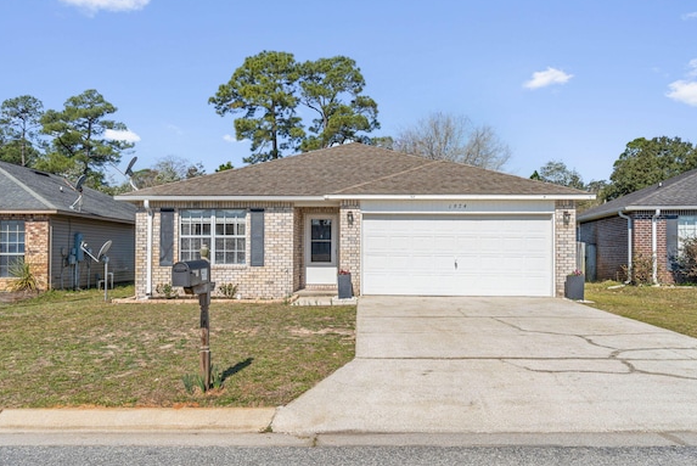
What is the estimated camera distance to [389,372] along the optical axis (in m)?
6.05

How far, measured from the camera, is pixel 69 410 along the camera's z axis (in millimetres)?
4824

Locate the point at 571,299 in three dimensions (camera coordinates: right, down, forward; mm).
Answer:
(5301, 1592, 12385)

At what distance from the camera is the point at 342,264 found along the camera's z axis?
43.2 feet

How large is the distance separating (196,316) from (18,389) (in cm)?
495

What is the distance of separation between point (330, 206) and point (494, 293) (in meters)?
4.85

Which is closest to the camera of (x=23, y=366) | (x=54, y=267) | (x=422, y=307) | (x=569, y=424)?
(x=569, y=424)

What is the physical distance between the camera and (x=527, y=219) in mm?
13099

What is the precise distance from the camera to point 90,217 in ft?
56.9

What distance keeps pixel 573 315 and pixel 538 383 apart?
4987 mm

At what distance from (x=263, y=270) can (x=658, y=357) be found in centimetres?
933

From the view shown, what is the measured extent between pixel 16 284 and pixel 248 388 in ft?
43.0

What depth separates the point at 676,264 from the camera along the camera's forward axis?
17.3 metres

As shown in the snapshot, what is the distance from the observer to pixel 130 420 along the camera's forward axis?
4.64 meters

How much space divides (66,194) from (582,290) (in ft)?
56.0

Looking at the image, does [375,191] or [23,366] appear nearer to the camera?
[23,366]

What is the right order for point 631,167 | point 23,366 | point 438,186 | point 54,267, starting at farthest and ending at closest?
1. point 631,167
2. point 54,267
3. point 438,186
4. point 23,366

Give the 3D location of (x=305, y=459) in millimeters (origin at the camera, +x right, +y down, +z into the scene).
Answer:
(-318, 1692, 3897)

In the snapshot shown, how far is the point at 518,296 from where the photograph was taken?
42.6ft

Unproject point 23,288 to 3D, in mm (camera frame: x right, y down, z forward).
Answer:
(-9409, 1623, 15286)

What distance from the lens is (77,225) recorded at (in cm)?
1723

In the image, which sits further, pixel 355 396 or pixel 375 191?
pixel 375 191

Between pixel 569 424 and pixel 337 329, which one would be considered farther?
pixel 337 329
